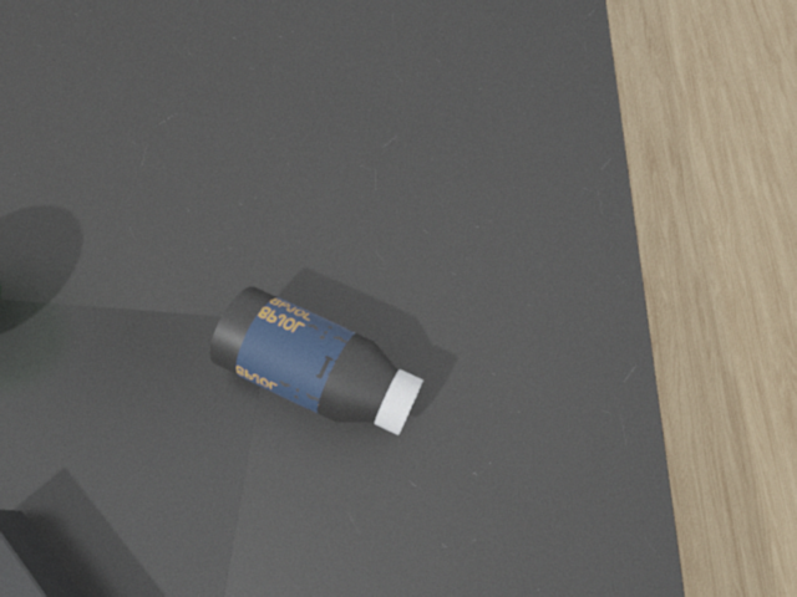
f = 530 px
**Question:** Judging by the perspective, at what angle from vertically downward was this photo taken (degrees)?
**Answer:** 24

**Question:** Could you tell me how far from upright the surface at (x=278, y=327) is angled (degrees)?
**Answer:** 83

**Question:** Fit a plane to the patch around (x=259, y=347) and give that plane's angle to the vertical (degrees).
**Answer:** 64

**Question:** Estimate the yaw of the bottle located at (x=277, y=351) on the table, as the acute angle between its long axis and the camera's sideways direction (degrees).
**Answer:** 25

